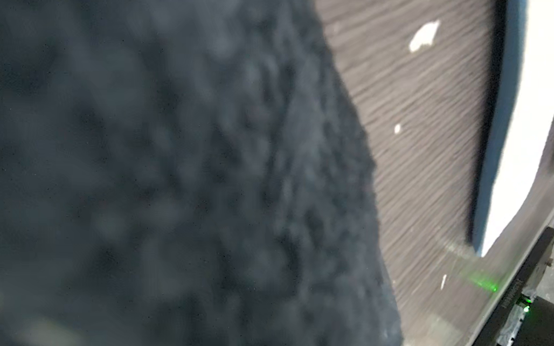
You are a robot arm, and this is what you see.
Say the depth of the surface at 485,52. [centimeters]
It's 10.5 cm away.
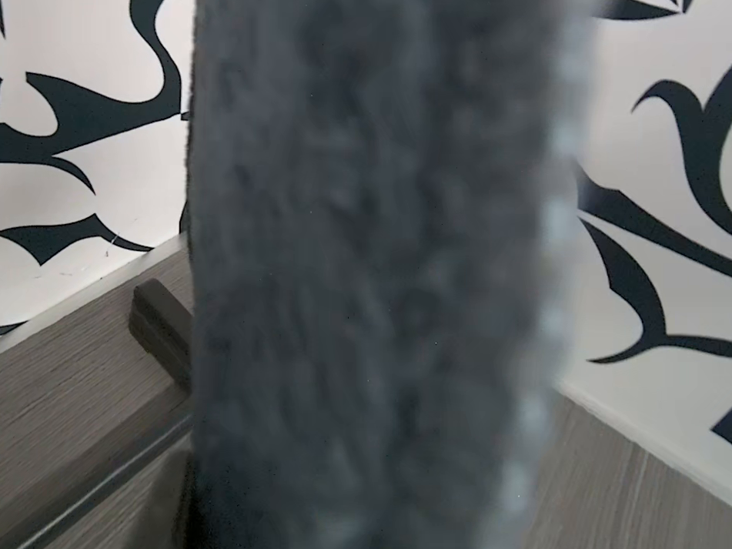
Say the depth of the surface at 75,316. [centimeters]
It's 41.7 cm away.
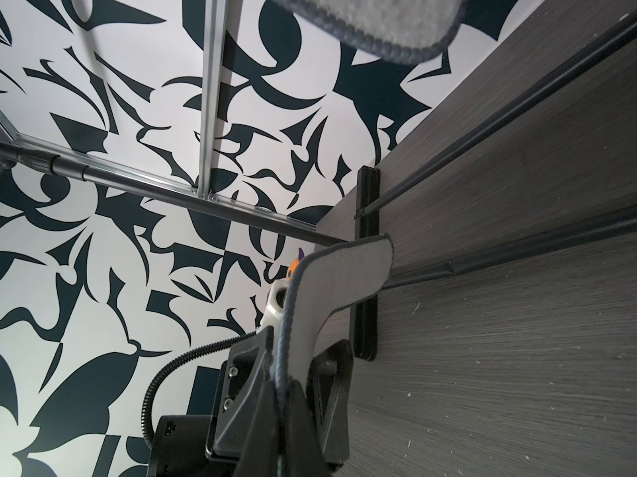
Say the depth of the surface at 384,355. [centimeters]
It's 47.3 cm away.
